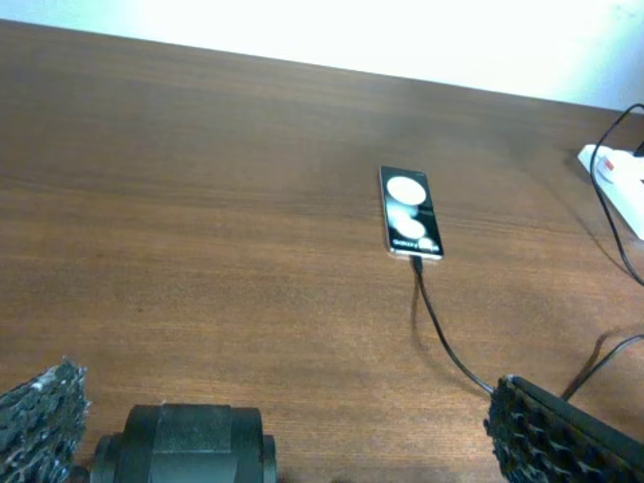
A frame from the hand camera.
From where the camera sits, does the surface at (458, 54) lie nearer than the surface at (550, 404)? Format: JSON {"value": false}
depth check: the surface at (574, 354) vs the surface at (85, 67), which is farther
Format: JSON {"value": "surface at (85, 67)"}
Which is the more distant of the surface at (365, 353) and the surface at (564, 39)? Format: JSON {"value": "surface at (564, 39)"}
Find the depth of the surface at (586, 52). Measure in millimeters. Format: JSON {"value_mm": 885}
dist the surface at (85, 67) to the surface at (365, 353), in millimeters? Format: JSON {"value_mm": 616}
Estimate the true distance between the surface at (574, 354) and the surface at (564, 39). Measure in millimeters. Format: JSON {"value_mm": 652}
